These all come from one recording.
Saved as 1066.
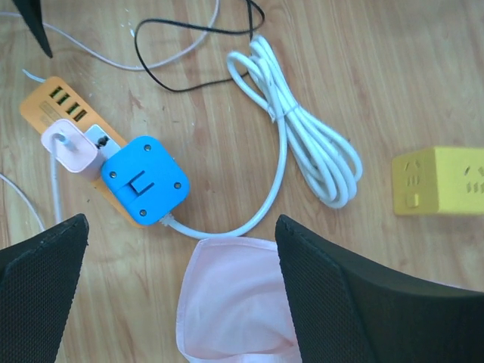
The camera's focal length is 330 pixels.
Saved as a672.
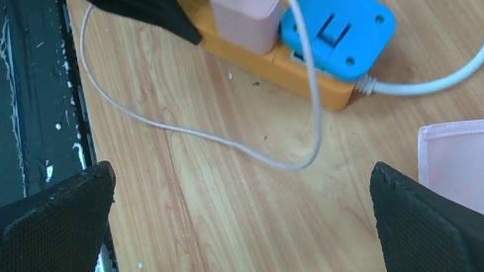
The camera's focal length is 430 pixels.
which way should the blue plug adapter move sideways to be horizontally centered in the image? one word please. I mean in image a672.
left
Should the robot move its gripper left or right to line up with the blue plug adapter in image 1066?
left
